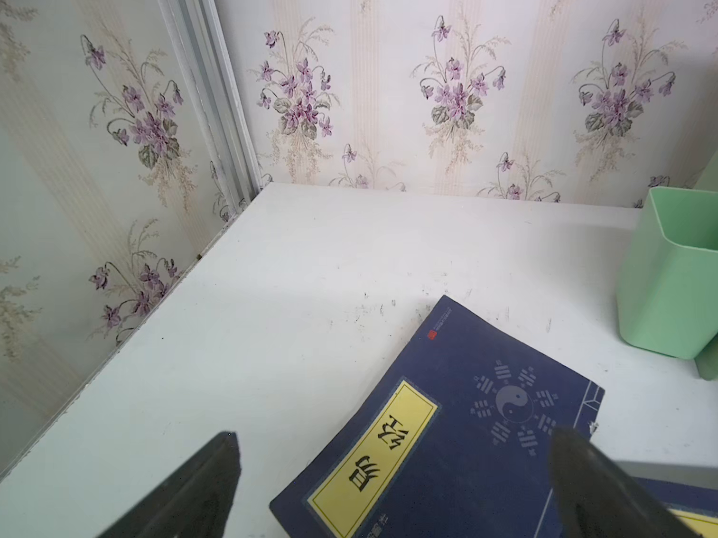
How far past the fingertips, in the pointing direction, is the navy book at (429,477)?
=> 0.055 m
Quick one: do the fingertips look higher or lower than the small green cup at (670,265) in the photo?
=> lower
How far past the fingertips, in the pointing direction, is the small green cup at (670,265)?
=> 0.134 m
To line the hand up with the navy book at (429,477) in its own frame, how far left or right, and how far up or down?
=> 0.021 m to the right and 0.102 m down
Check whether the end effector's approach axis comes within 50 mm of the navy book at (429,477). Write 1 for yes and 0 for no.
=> 0
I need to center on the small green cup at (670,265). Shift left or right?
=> right
